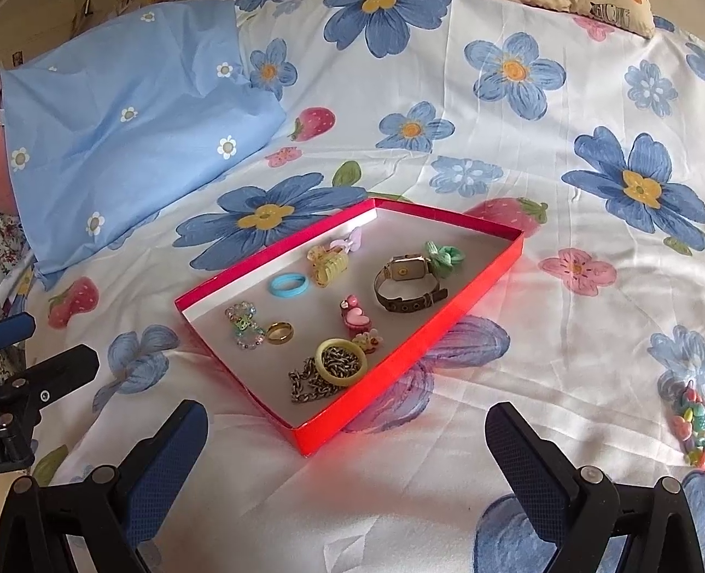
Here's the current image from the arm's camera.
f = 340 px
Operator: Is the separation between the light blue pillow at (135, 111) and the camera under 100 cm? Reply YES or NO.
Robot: YES
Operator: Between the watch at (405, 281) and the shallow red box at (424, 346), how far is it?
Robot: My estimate is 10.4 cm.
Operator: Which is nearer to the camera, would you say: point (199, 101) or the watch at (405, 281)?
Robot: I'd say the watch at (405, 281).
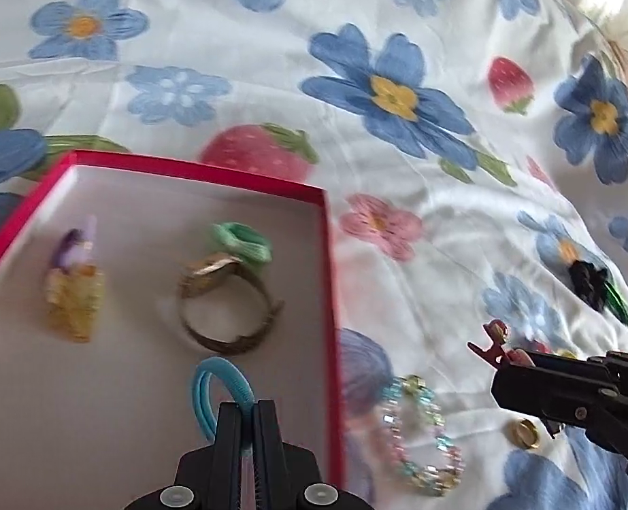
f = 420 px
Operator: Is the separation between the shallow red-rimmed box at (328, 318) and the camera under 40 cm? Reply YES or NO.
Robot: YES
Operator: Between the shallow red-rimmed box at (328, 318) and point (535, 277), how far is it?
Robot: My estimate is 27.5 cm.
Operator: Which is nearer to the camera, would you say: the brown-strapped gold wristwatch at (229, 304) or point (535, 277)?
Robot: I'd say the brown-strapped gold wristwatch at (229, 304).
